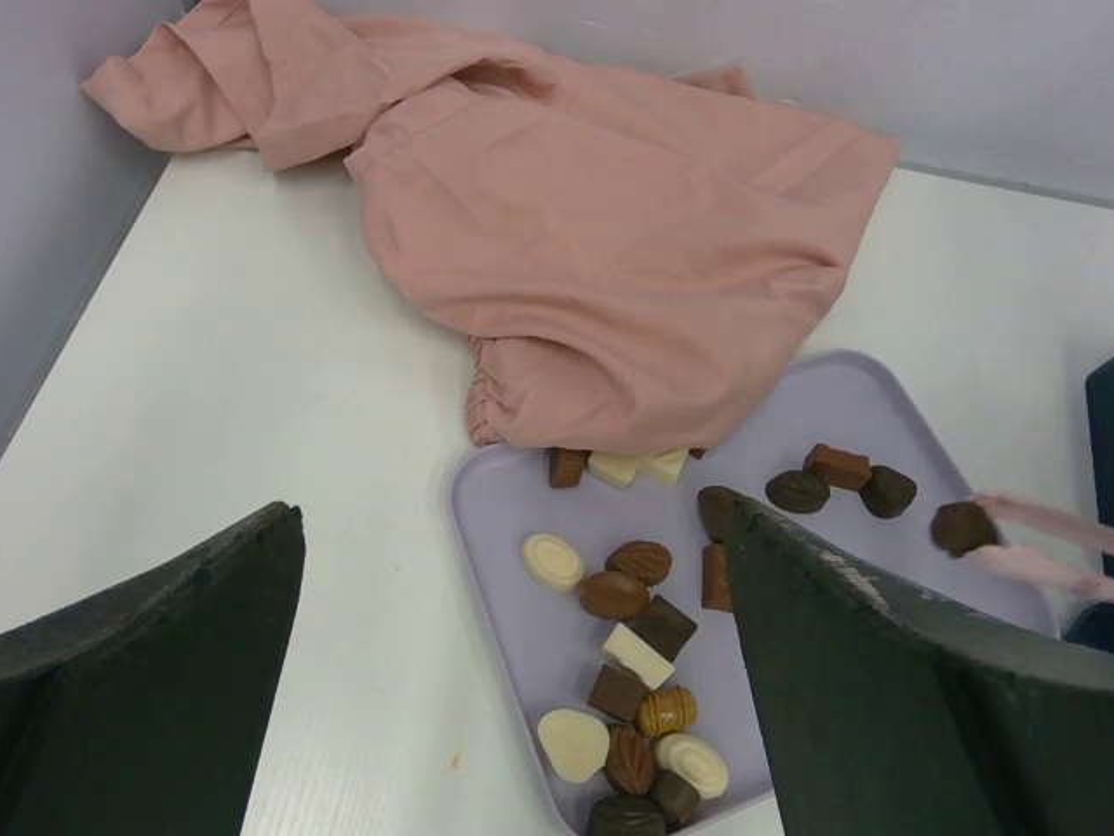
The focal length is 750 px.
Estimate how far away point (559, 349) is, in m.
0.42
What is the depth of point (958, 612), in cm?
8.9
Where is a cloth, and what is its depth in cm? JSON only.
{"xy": [610, 229], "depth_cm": 48.1}
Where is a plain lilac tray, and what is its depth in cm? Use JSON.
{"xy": [817, 410], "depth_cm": 48.3}
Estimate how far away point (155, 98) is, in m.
0.51
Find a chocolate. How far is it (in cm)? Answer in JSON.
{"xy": [613, 598], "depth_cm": 39.2}
